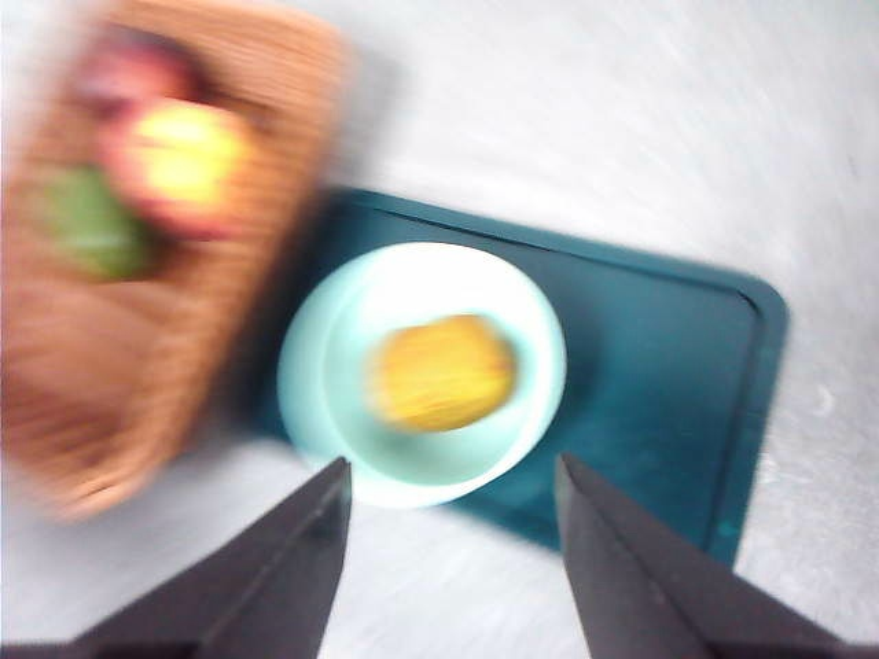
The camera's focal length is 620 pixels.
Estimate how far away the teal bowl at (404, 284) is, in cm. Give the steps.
True size ≈ 12.5 cm
Opposite edges: (334, 458), (519, 272)
Apparent size = √((519 − 334)² + (458 − 272)²) = 262 px
Distance = focal length × true size / apparent size = 620 × 12.5 / 262 = 29.6 cm
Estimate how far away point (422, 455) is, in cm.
30.2
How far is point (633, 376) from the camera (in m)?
0.32
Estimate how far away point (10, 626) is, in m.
0.35
